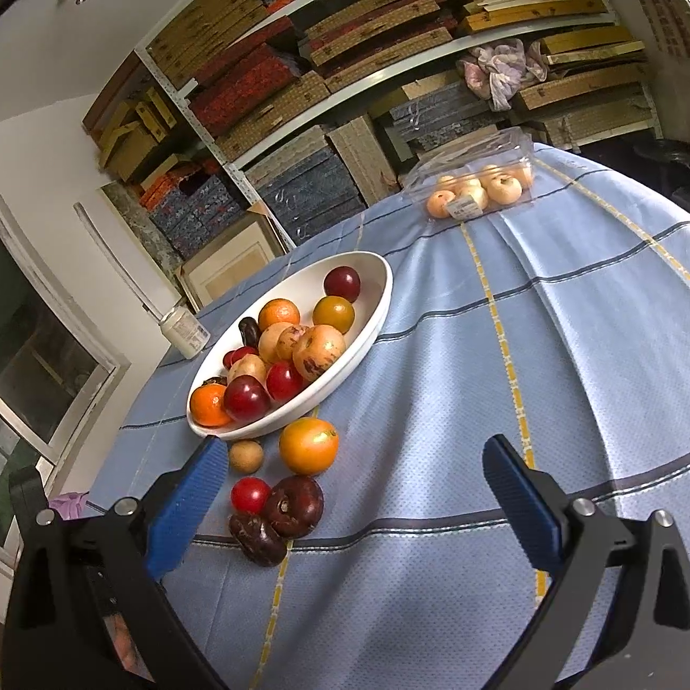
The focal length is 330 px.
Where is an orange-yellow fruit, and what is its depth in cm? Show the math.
Location: (307, 441)
Endpoints: (279, 446), (338, 446)
Size in pixels = 338 - 279 = 59 px
True size ≈ 3.7 cm
Depth = focal length · true size / size in pixels = 330 · 3.7 / 59 = 20.7 cm
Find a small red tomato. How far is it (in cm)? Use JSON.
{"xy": [251, 492], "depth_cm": 19.3}
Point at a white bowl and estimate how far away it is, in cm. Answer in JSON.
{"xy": [304, 288], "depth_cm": 40.5}
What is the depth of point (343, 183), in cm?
123.4
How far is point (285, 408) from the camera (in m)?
0.21
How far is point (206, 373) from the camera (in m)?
0.36
